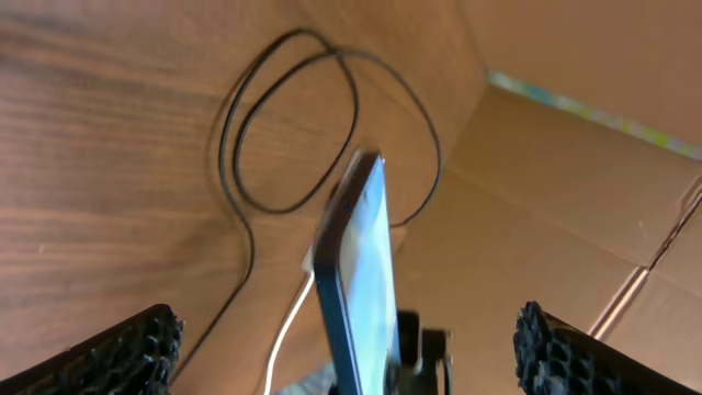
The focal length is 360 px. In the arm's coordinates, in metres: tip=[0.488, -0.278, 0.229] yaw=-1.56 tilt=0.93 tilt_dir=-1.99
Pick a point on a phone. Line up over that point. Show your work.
Phone: at (357, 263)
Where the gripper would land: (338, 316)
Offset right in the image ≈ 0.015 m
Offset up in the image ≈ 0.002 m
Image right, in the arm's axes = (cos(yaw), sin(yaw)) = (cos(-1.56), sin(-1.56)) = (0.011, -1.000)
Image up, in the arm's axes = (-sin(yaw), cos(yaw)) = (1.000, 0.011)
Move = offset right · image right + offset up · image up = 0.015 · (0.011, -1.000) + 0.002 · (1.000, 0.011) = (0.002, -0.015) m
New position = tip + move = (0.488, -0.278) + (0.002, -0.015) = (0.490, -0.293) m
Distance to move = √(0.002² + (-0.015)²) = 0.015 m
Lined up before moving (within 0.02 m)? 0.015 < 0.02, so yes
